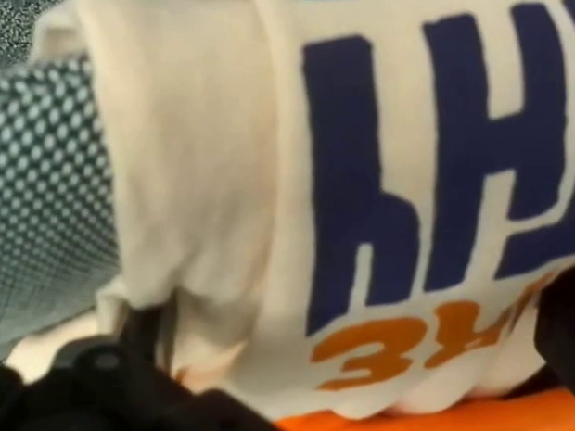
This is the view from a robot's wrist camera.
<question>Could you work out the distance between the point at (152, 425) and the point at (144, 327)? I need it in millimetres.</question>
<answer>~34 mm</answer>
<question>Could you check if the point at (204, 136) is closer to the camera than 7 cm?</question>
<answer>nope</answer>
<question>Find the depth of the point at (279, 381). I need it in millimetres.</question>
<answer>~144 mm</answer>
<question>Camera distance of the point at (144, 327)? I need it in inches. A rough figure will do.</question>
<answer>~5 in</answer>
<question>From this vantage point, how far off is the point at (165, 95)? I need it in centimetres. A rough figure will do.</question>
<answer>~9 cm</answer>
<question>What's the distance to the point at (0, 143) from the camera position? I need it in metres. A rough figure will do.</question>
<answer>~0.09 m</answer>
